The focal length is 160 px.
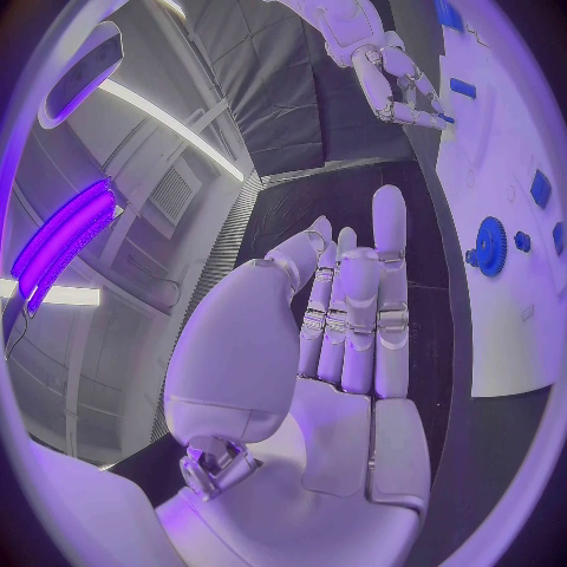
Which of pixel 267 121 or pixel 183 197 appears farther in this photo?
pixel 183 197

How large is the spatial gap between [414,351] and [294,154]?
1.399 m

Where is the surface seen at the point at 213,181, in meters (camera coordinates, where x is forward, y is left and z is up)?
(1.911, 1.021, 1.158)

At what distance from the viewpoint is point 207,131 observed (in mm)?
1816

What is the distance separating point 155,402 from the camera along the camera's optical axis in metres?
1.111

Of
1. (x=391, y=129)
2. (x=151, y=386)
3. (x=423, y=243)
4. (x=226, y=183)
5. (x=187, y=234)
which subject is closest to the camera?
(x=423, y=243)

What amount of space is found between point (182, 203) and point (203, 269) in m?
0.861

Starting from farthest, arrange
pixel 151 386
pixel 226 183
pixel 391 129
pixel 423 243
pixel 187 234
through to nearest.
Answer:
pixel 226 183, pixel 187 234, pixel 151 386, pixel 391 129, pixel 423 243

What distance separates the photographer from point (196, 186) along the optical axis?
1745 millimetres

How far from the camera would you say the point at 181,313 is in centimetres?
138.0

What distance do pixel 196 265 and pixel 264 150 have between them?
1.151 metres

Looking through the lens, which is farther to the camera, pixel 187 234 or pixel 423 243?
pixel 187 234

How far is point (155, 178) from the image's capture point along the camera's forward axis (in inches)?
48.78

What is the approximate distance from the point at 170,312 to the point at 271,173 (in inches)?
59.53

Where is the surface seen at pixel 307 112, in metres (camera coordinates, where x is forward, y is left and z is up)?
(0.920, -0.157, 1.023)

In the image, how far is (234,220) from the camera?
1495 millimetres

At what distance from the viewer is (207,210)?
1767 millimetres

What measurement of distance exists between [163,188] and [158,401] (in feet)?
6.051

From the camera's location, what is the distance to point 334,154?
45.55 inches

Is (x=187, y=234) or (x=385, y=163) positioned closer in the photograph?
(x=385, y=163)

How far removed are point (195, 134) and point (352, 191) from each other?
1485 mm

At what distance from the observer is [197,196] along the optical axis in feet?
5.768

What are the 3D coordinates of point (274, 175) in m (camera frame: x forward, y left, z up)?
(1.513, 0.124, 0.915)
